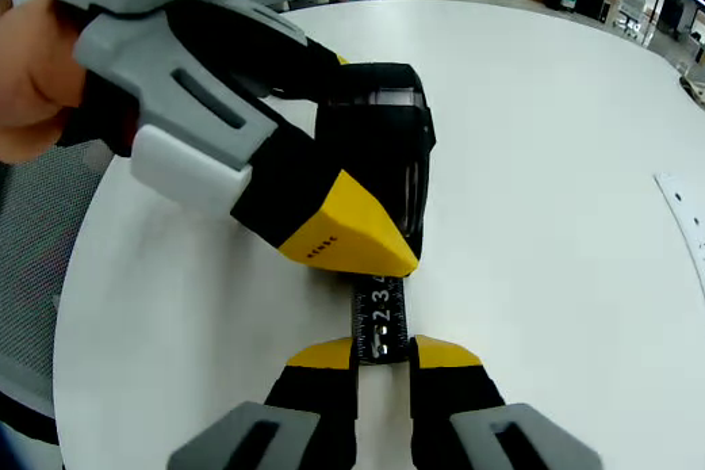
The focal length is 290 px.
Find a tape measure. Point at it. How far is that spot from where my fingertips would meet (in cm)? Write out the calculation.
Where the fingertips would meet: at (395, 333), depth ≈ 12.5 cm
Tape measure: at (379, 332), depth ≈ 11.1 cm
Ahead = object depth − fingertip depth = 11.1 − 12.5 = -1.4 cm
Right of the fingertips ≈ -0.7 cm
Down from the fingertips ≈ -0.8 cm
Total distance = √(ahead² + right² + down²) = √((-1.4)² + (-0.7)² + (-0.8)²) = 1.8 cm
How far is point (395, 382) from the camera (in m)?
0.116
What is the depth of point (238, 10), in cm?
9.3
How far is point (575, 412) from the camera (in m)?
0.096
